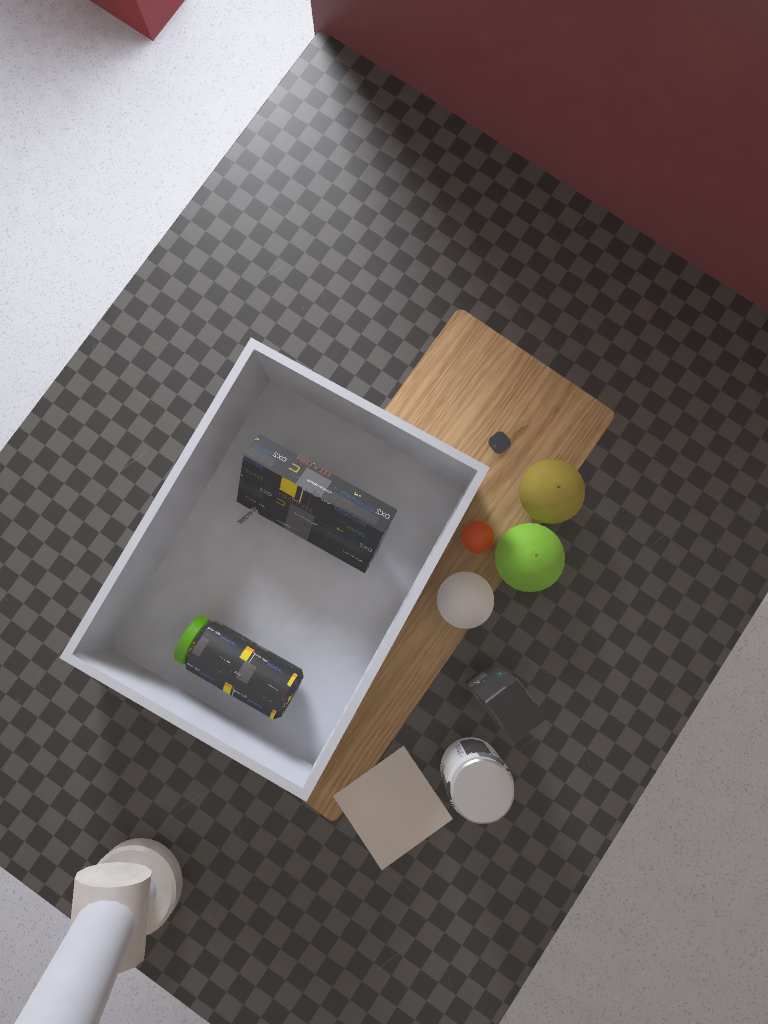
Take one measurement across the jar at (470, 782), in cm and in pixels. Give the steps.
True span ≈ 6.7 cm
Endpoints: (446, 790), (508, 770)
Apparent span = √((508 − 446)² + (790 − 770)²) = 65 px
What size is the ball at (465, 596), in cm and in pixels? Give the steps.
True span ≈ 6.4 cm
Endpoints: (465, 572), (465, 628)
Apparent span = 628 − 572 = 56 px
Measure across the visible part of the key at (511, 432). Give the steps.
True span ≈ 5.4 cm
Endpoints: (492, 447), (526, 421)
Apparent span = √((526 − 492)² + (447 − 421)²) = 43 px
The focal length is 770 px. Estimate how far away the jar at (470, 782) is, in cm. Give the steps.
Distance = focal length × true span ÷ apparent span = 770 × 6.7 ÷ 65 = 79.4 cm
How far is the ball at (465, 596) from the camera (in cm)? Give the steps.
Distance = focal length × true span ÷ apparent span = 770 × 6.4 ÷ 56 = 88.0 cm
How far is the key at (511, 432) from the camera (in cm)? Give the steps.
Distance = focal length × true span ÷ apparent span = 770 × 5.4 ÷ 43 = 96.7 cm
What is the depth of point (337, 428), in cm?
96.4
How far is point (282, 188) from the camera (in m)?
1.007
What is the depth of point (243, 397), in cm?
91.0
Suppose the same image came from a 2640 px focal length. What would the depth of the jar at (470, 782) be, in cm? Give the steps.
Distance = focal length × true span ÷ apparent span = 2640 × 6.7 ÷ 65 = 272.1 cm
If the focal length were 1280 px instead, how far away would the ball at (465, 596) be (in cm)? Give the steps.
Distance = focal length × true span ÷ apparent span = 1280 × 6.4 ÷ 56 = 146.3 cm
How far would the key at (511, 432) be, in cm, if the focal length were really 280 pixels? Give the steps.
Distance = focal length × true span ÷ apparent span = 280 × 5.4 ÷ 43 = 35.2 cm
